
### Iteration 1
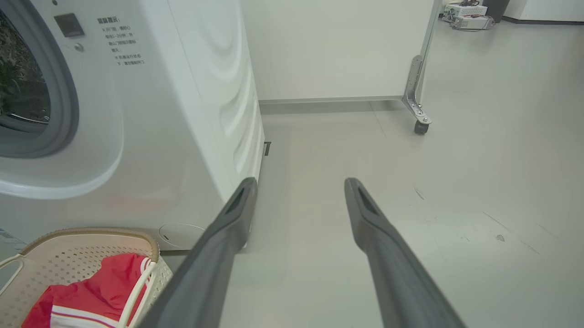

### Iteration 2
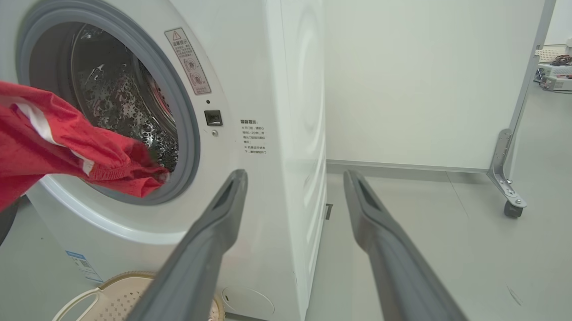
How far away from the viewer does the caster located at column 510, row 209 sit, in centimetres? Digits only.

70.7

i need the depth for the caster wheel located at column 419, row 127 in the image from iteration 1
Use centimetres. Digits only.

77.0

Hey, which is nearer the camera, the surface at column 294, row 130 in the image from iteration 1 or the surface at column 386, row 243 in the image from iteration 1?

surface at column 386, row 243 in the image from iteration 1

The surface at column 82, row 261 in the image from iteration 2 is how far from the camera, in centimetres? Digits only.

55.2

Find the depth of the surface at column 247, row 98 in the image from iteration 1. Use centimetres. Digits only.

58.9

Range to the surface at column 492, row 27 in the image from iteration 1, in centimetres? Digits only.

250.0

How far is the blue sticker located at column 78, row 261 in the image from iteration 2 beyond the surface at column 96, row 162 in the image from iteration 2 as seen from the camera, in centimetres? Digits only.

27.7

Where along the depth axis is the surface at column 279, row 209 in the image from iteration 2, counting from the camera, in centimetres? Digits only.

34.2

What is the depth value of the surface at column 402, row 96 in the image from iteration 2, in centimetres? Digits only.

81.6

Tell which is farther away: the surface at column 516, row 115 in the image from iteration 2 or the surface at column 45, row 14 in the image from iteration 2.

surface at column 516, row 115 in the image from iteration 2

